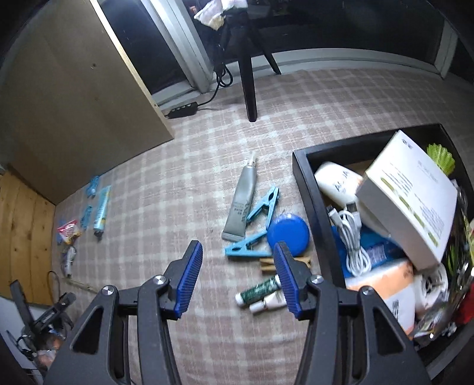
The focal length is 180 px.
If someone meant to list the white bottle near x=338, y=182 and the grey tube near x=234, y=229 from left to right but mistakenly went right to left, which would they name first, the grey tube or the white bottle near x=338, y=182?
The white bottle

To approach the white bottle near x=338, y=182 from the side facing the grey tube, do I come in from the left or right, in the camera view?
Left

